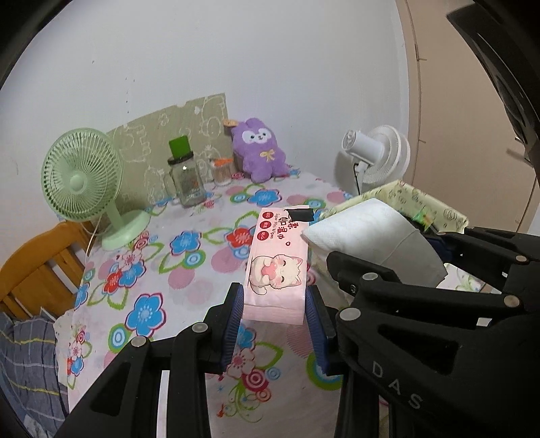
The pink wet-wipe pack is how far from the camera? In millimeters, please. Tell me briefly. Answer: From the viewpoint of this photo, the pink wet-wipe pack is 128 millimetres away.
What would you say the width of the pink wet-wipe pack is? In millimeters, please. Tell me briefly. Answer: The physical width of the pink wet-wipe pack comes out to 40 millimetres.
